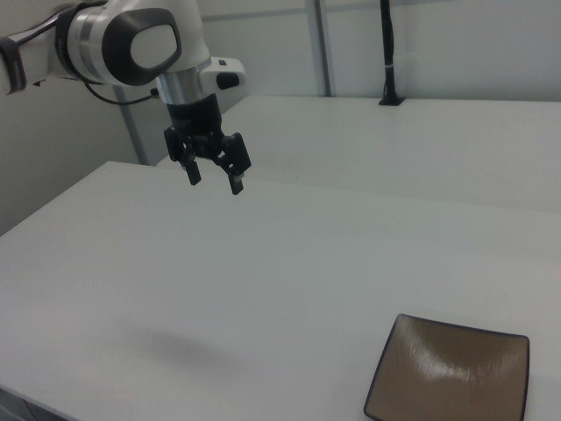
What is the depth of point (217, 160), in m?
0.821
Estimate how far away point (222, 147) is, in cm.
83.3
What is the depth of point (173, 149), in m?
0.875
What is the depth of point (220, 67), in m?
0.760
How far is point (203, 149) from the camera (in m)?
0.821
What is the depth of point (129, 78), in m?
0.659
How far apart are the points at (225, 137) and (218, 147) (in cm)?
2.1
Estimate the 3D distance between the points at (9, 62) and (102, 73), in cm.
10.9
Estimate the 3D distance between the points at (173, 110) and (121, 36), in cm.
16.1
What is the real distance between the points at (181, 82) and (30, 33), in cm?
19.6
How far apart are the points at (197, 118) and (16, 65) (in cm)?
24.4
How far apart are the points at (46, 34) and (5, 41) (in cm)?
5.4
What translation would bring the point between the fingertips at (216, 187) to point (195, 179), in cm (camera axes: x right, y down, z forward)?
-3.9, -1.4, 1.6
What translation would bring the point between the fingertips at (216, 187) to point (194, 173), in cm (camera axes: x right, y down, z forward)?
-4.0, -2.4, 1.2
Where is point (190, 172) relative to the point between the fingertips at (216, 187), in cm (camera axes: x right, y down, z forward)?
-4.5, -2.5, 0.4
